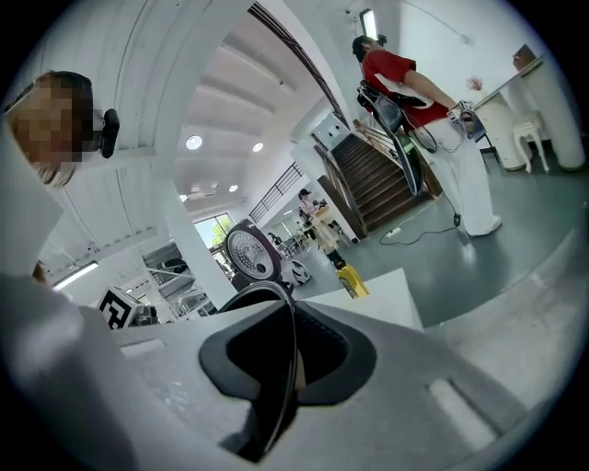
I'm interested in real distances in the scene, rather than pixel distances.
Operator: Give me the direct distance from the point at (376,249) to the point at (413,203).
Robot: around 3.4 feet
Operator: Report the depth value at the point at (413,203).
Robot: around 5.6 feet
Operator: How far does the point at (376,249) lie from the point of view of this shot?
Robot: around 5.2 feet
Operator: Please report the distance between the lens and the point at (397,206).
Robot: around 6.3 feet
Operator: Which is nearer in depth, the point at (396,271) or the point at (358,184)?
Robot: the point at (396,271)
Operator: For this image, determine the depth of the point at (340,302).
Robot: around 1.5 feet
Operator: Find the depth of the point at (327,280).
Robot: around 6.3 feet
